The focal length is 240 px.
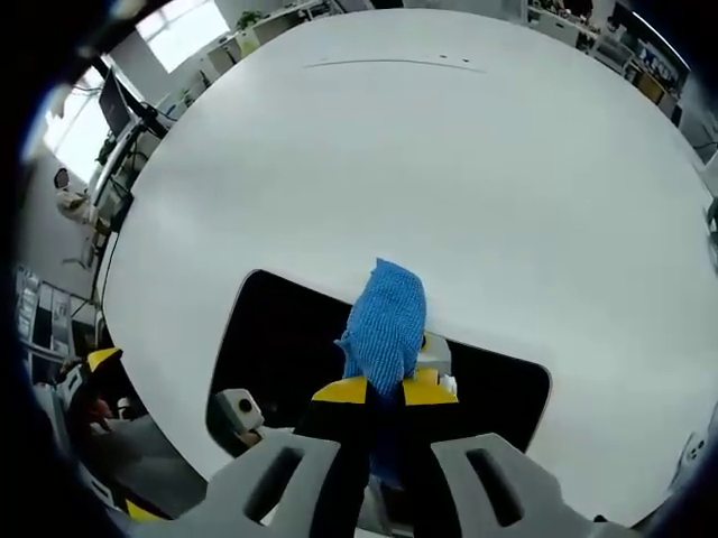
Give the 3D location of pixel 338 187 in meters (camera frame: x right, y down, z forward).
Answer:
(-0.027, -0.066, 0.176)

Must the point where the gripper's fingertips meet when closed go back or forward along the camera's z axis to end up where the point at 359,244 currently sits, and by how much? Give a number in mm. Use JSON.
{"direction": "forward", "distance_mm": 30}

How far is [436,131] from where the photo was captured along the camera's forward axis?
18.0 centimetres

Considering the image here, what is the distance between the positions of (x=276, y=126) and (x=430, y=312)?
0.264 meters

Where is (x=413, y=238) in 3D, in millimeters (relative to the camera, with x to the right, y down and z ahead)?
(27, -22, 153)

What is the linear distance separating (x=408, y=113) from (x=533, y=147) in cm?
12.6

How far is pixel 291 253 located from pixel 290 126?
16.6 centimetres

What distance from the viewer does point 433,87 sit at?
0.671ft

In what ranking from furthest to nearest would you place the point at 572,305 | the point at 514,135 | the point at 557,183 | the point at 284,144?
1. the point at 284,144
2. the point at 514,135
3. the point at 557,183
4. the point at 572,305

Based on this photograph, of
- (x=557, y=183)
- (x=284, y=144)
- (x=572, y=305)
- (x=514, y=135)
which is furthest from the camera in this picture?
(x=284, y=144)

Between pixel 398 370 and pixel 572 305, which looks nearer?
pixel 398 370

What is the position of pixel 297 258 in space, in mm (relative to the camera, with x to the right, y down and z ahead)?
(-53, -10, 163)

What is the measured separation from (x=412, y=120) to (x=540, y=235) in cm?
15.3

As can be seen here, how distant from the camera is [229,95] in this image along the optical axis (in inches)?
12.55

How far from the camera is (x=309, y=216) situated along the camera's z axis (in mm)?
173

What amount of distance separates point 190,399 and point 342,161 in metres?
0.258

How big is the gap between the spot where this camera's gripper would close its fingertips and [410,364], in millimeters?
30

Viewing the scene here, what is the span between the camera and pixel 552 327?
11.8cm

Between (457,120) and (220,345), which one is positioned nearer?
(220,345)

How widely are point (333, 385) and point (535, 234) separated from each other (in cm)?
15.9

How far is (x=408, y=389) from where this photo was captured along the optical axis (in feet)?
0.290

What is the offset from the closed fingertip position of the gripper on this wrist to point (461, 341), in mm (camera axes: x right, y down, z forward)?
(41, -15, 0)

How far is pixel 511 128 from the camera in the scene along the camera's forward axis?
170 mm

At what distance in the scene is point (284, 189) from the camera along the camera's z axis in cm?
18.7

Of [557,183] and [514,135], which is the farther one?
[514,135]

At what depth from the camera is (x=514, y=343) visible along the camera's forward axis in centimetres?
12.1

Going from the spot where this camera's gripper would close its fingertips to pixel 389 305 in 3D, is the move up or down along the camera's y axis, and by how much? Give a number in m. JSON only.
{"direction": "up", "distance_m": 0.040}
